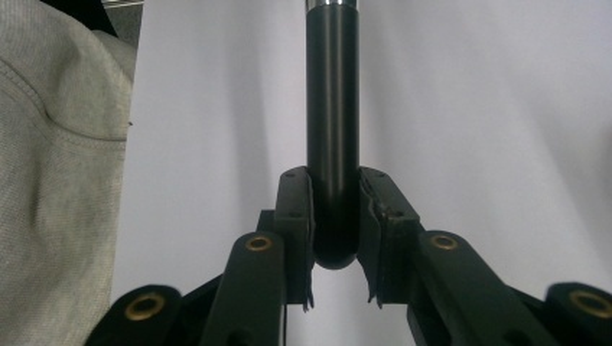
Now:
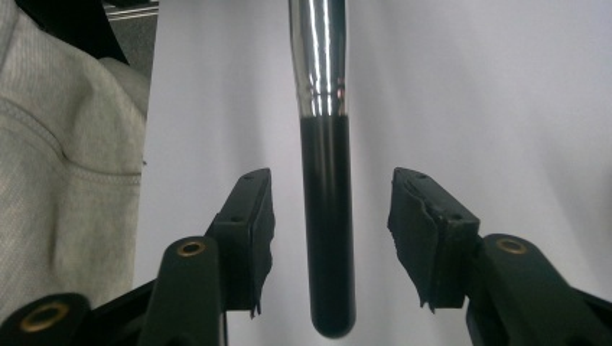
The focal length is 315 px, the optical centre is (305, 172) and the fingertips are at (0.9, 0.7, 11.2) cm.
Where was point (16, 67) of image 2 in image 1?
out of view
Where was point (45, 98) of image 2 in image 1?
[25, 52]
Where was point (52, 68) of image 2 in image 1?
[34, 23]
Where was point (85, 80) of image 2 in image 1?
[71, 41]
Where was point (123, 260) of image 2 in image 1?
[109, 224]
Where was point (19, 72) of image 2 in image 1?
out of view
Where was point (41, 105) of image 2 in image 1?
[21, 58]
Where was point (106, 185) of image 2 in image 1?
[92, 149]
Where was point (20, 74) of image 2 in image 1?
[1, 25]
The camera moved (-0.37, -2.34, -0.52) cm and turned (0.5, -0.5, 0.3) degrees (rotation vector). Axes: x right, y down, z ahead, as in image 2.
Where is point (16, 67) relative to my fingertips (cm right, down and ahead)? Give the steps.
Match in image 1: out of view, so can't triangulate
Estimated depth ≈ 18.8 cm
Right of the camera ≈ -17.4 cm
Down from the camera ≈ -6.4 cm
From the fingertips = (right, down, depth) - fingertips = (-17.4, -6.4, 18.8) - (0.9, 0.7, 11.2) = (-18.3, -7.1, 7.6) cm
Between the fingers? no
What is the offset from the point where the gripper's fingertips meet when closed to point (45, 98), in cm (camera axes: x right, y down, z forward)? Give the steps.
Match in image 1: (25, 52)
Lens distortion: small
Without the rotation = (25, 52) rotated by (-0.5, 0.5, -0.3) degrees = (30, 57)
Shift in y = 57 - 98 = -41 px
Pixels from centre = 57 - 172 = -115 px
Depth = (focal length × move down - pixels from centre × move ahead) / shift = (315 × (-2.34) - (-115) × (-0.52)) / (-41) = (-737.1 - 59.8) / (-41) = -796.9 / (-41) = 19.4 cm
Right of the camera ≈ -16.2 cm
Down from the camera ≈ -4.6 cm
From the fingertips = (right, down, depth) - fingertips = (-16.2, -4.6, 19.4) - (0.9, 0.7, 11.2) = (-17.1, -5.3, 8.2) cm
Between the fingers? no
